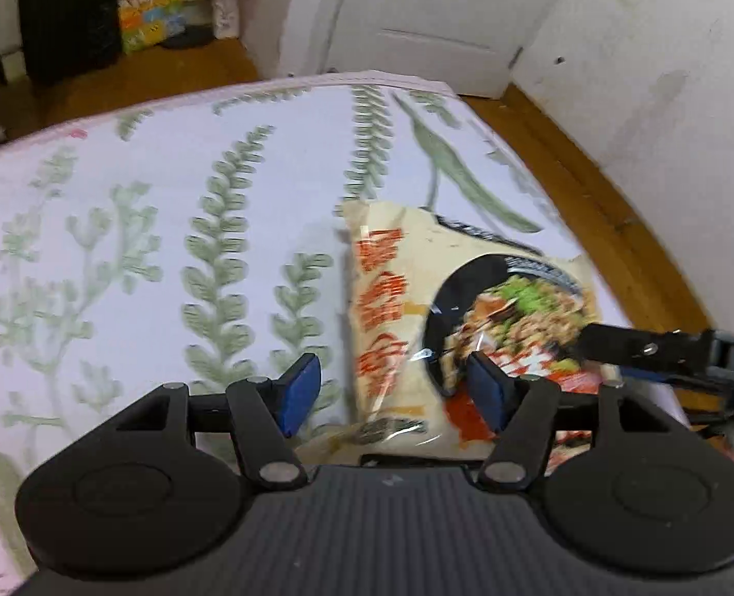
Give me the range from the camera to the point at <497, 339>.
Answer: 0.154 metres.
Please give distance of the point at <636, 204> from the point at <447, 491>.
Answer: 1.414 metres.
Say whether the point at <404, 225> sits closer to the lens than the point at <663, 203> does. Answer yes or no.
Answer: Yes.
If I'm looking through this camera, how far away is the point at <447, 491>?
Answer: 0.057 metres.
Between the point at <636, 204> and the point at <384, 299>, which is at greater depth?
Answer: The point at <636, 204>.
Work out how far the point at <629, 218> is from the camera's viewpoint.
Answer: 1.106 metres.
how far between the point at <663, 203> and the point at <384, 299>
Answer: 1.318 metres.
